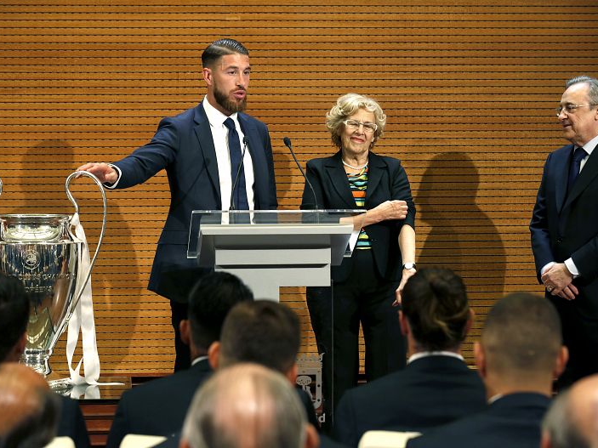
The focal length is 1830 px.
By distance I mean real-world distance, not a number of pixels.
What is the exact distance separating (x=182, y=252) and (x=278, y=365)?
3.98 metres

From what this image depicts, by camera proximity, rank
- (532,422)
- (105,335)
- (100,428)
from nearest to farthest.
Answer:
1. (532,422)
2. (100,428)
3. (105,335)

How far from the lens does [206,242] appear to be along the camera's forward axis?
6.59m

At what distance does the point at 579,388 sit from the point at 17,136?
27.5 feet

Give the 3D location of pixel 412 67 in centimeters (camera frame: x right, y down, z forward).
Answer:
(69, -96, 1118)

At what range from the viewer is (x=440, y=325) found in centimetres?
514

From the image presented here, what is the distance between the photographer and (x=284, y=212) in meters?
6.54

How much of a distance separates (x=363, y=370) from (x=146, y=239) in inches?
61.7

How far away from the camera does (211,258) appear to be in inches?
276

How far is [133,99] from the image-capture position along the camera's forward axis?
36.1ft

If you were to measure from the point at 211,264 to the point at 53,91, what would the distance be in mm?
4037

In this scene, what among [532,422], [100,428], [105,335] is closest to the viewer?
[532,422]

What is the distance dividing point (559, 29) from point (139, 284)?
3.01m

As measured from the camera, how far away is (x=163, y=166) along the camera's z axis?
8.25 m

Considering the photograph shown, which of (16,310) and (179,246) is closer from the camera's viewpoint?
(16,310)

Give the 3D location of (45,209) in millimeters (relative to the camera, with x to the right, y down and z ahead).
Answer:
(-1528, -87, 11027)

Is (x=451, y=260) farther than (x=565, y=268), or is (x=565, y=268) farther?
(x=451, y=260)

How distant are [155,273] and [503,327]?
4069 millimetres

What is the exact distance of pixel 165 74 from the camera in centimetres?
1099

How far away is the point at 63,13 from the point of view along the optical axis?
10.9 m

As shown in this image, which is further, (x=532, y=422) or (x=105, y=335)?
(x=105, y=335)

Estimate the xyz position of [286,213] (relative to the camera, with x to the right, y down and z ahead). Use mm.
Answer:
(-46, -37, 6555)

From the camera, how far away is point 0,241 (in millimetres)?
8355
